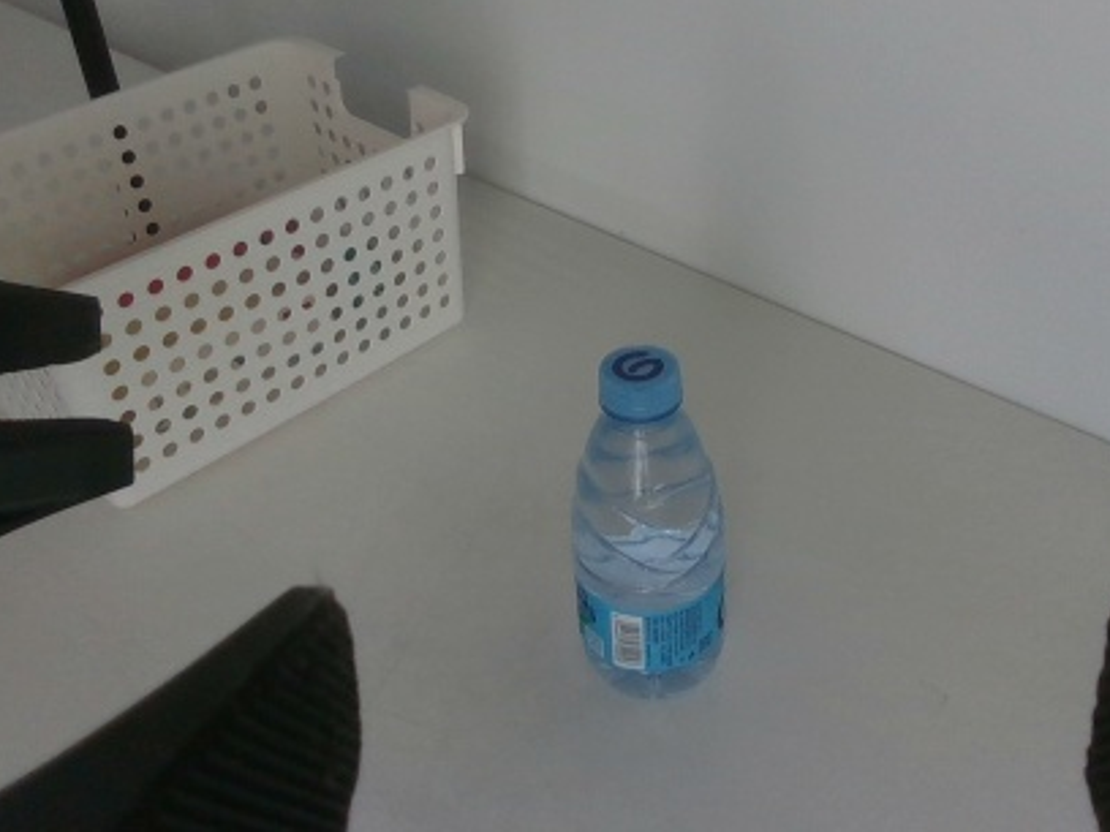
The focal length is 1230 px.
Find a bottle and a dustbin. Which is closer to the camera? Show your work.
Bottle: pixel (654, 520), depth ≈ 47.0 cm
Dustbin: pixel (205, 235), depth ≈ 58.8 cm
Depths: 47.0 < 58.8
Answer: bottle
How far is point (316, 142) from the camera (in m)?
0.82
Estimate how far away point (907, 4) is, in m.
0.62
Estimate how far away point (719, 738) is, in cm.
52.0
